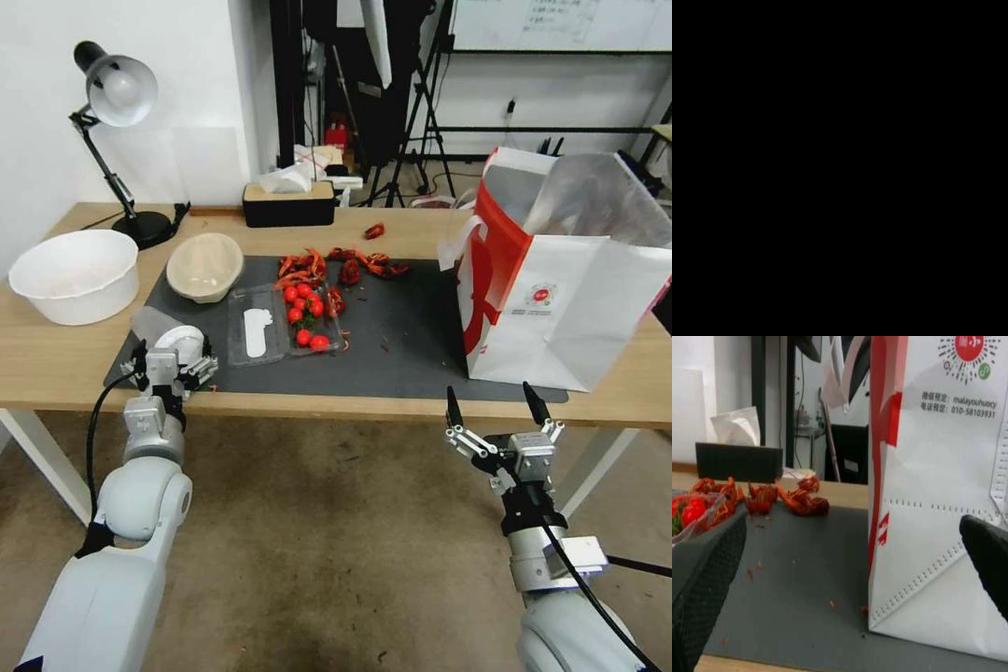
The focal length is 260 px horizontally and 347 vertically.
> which one closer to camera, point x=829, y=651 or point x=696, y=607? Tell me briefly.
Point x=696, y=607 is the nearer one.
> Taking depth into account, what's the distance between point x=771, y=631 and the bag located at x=957, y=476? In inches, please. Tell me briefly.
7.4 inches or so.
> Where along the depth axis is the bag located at x=957, y=476, counting from the camera? In inches, please. Tell me briefly.
It's roughly 7.8 inches from the lens.
> What's the depth of point x=821, y=421 in this frame? In inches, please. Tell me briefly.
Estimated at 96.4 inches.
> How far away does point x=929, y=649 sit from the point where this was shot? In inches, please. Tell me briefly.
About 8.9 inches from the camera.
> Estimate, in the real 3D scene, the distance from point x=829, y=651 to point x=878, y=653. In inches, please. Tell me briefly.
I'd say 1.6 inches.
